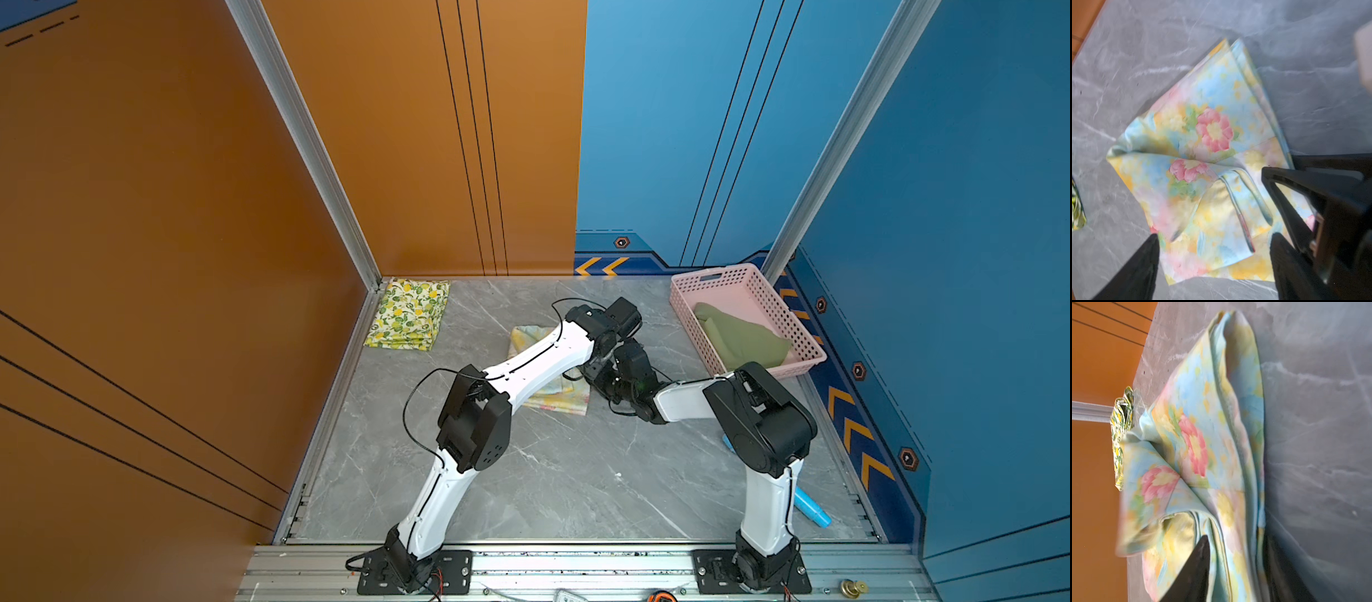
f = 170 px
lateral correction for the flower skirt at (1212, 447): left
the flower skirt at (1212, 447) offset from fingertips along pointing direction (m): 0.042
